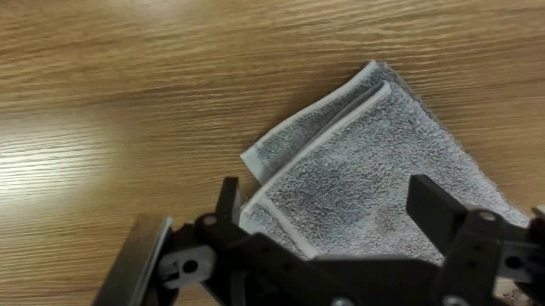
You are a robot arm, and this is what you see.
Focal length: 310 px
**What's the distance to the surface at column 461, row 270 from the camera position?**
around 8.1 centimetres

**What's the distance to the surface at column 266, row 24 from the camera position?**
around 23.1 centimetres

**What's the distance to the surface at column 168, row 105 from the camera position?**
around 25.9 centimetres

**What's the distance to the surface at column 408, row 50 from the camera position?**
around 23.0 centimetres

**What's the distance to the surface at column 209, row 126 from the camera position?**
around 26.3 centimetres

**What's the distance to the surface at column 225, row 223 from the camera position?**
around 11.6 centimetres

